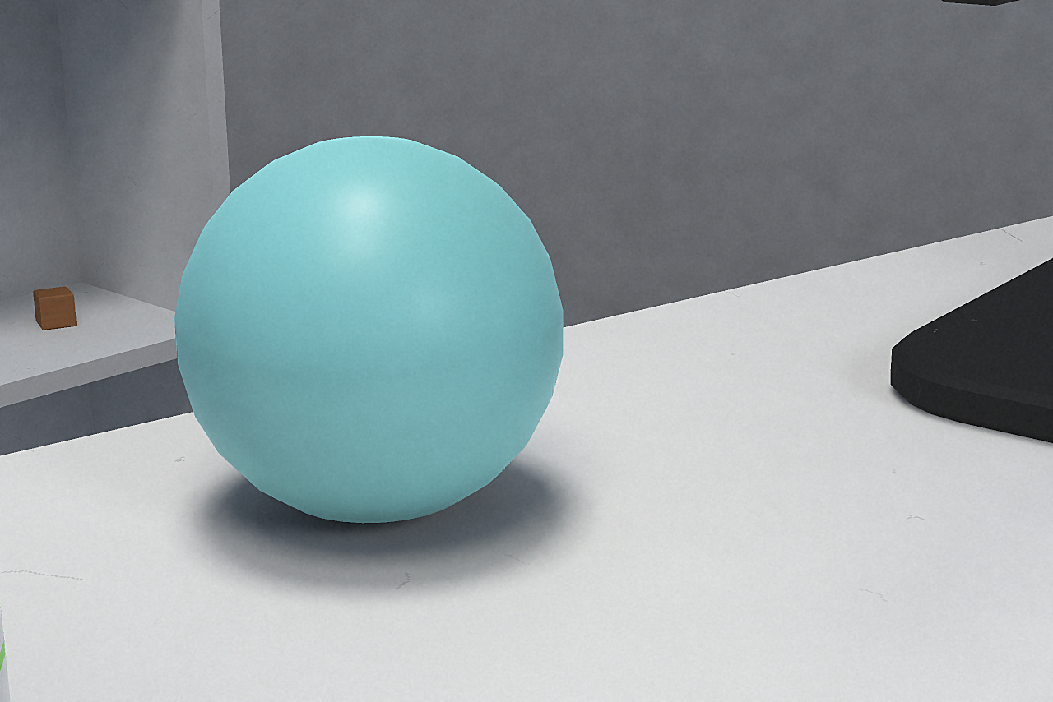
- From where this photo was taken, how far away is the ball at (369, 330) (centimetres)? No need to be exact.
- 28 cm.
- Need to know the nearer one: point (732, 71) or point (516, 438).
- Point (516, 438).
- Is point (229, 480) at less than 50 cm from the camera? Yes or no?
- Yes.
- whats closer to the camera point (994, 279) or point (150, 148)
- Point (994, 279).
- How far is point (533, 84) from where the picture was taken (centimetres)? No need to be exact.
- 270 cm.
- How long would a straight line from point (150, 148) to point (403, 408) be (centimetres)? No need to be exact.
- 82 cm.
- Work out how far point (403, 408) is from the camera's viewpoint. Give it in centimetres. No need to be exact.
- 28 cm.
